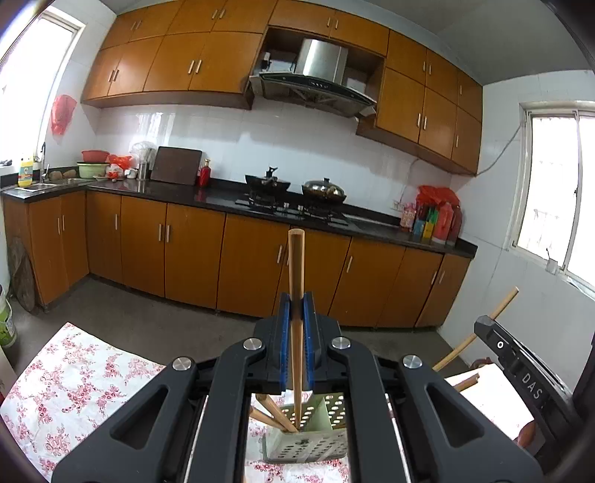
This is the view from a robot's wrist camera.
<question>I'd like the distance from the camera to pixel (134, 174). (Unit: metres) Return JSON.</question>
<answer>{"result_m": 1.522}</answer>
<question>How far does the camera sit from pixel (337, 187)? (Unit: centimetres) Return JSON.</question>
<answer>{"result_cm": 148.3}</answer>
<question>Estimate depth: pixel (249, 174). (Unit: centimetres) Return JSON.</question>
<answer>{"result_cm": 172.8}</answer>
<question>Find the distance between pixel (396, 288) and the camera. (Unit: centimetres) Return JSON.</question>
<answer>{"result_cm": 150.2}</answer>
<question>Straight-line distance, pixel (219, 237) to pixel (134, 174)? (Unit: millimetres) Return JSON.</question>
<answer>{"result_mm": 1093}</answer>
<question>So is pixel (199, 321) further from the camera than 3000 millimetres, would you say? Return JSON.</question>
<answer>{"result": false}</answer>
